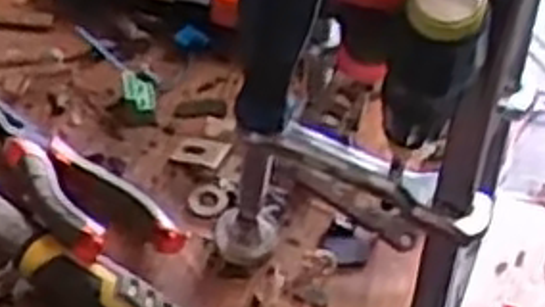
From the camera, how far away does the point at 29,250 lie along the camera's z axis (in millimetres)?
499

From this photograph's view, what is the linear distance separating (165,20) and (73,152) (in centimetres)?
10.1

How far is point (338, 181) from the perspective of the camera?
48.6 centimetres

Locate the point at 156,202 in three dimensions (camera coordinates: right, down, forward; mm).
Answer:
(-56, 24, 547)

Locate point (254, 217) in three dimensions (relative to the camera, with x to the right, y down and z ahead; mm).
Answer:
(-8, 30, 522)

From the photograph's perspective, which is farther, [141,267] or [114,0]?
[114,0]

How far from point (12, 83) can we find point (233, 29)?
4.79 inches

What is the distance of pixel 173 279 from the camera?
525mm

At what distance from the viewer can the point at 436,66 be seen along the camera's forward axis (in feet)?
1.197

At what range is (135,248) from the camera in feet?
1.726

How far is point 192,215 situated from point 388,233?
98 millimetres

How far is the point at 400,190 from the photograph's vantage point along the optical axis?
0.461m

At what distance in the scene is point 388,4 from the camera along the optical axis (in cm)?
38.6

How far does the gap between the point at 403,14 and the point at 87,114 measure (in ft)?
0.863

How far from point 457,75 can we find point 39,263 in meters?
0.221

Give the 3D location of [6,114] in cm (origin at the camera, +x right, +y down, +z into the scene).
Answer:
(-13.5, -2.0, 57.1)

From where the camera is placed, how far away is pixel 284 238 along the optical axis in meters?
0.540

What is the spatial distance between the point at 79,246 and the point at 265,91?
0.353ft

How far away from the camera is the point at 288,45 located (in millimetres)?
466
